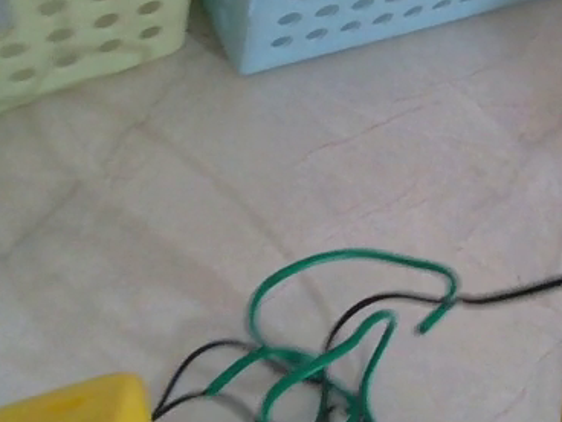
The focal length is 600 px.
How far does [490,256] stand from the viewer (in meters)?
0.233

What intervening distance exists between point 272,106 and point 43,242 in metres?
0.096

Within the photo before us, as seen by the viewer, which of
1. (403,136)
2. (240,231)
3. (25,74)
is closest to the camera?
(25,74)

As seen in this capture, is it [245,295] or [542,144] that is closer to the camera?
[245,295]

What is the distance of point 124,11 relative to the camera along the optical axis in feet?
0.633

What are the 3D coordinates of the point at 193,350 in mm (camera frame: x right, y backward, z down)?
(-28, -206, 46)

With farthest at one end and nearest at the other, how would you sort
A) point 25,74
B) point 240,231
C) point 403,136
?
point 403,136 > point 240,231 > point 25,74

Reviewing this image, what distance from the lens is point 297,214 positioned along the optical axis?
0.742ft

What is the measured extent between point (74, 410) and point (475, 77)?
0.227m

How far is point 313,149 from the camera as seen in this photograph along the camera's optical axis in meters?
0.235

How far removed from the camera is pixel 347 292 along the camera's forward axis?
0.721ft

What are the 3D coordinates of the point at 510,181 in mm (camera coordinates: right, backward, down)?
(98, -246, -12)

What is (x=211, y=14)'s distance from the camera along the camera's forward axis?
0.231m

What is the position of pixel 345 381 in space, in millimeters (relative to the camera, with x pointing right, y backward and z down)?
(23, -210, 59)

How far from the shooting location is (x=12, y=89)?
0.678 feet

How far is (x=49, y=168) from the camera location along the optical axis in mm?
217

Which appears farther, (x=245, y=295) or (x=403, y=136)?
(x=403, y=136)

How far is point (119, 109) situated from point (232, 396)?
0.111m

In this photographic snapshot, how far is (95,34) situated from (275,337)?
0.383ft

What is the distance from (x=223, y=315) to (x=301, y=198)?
0.052 meters

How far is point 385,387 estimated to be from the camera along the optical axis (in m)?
0.211

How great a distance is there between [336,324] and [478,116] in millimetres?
111

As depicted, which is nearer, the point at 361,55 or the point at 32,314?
the point at 32,314
